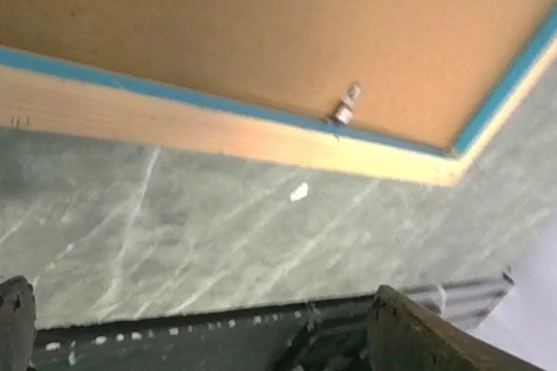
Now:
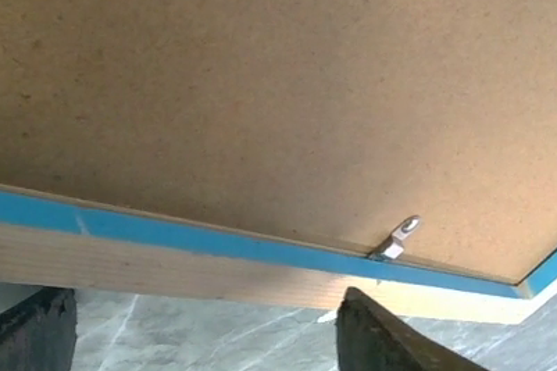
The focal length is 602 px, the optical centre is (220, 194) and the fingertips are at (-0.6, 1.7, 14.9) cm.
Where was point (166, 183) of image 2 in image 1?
[173, 53]
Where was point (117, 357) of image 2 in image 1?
[134, 239]
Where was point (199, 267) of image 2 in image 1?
[204, 121]
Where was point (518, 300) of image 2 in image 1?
[448, 161]
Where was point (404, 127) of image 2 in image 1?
[341, 1]
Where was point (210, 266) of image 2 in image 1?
[212, 120]
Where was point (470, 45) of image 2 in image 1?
out of view
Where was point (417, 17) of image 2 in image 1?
out of view
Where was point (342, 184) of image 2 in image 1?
[299, 54]
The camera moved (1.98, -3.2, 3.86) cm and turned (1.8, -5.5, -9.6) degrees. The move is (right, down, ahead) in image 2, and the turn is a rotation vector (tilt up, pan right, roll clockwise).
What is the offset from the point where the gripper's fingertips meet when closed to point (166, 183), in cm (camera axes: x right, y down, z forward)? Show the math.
Match in image 1: (173, 53)
Lens distortion: small
Corrected for the turn = (173, 53) rotated by (-1.8, 5.5, 9.6) degrees = (253, 72)
Parallax in y = 72 - 183 = -111 px
Pixels from centre = 72 - 194 = -122 px
Depth = (focal length * move down - pixels from centre * move ahead) / parallax = (602 * (-3.2) - (-122) * 3.86) / (-111) = (-1926.4 - (-470.92)) / (-111) = -1455.48 / (-111) = 13.1 cm
Right of the camera = (x - centre x) * depth / focal length = (166 - 220) * 13.1 / 602 = -1.2 cm
Down from the camera = (y - centre y) * depth / focal length = (183 - 194) * 13.1 / 602 = -0.2 cm
From the fingertips = (right, down, depth) - fingertips = (-1.2, -0.2, 13.1) - (-0.6, 1.7, 14.9) = (-0.6, -1.9, -1.8) cm
Between the fingers? no
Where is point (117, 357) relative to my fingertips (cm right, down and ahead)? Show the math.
Match in image 1: (134, 239)
Lens distortion: small
Corrected for the turn = (134, 239) rotated by (-1.8, 5.5, 9.6) degrees = (184, 247)
Parallax in y = 247 - 357 = -110 px
Pixels from centre = 247 - 194 = 53 px
Depth = (focal length * move down - pixels from centre * move ahead) / parallax = (602 * (-3.2) - 53 * 3.86) / (-110) = (-1926.4 - 204.58) / (-110) = -2130.98 / (-110) = 19.4 cm
Right of the camera = (x - centre x) * depth / focal length = (117 - 220) * 19.4 / 602 = -3.3 cm
Down from the camera = (y - centre y) * depth / focal length = (357 - 194) * 19.4 / 602 = 5.3 cm
From the fingertips = (right, down, depth) - fingertips = (-3.3, 5.3, 19.4) - (-0.6, 1.7, 14.9) = (-2.7, 3.6, 4.5) cm
Between the fingers? no
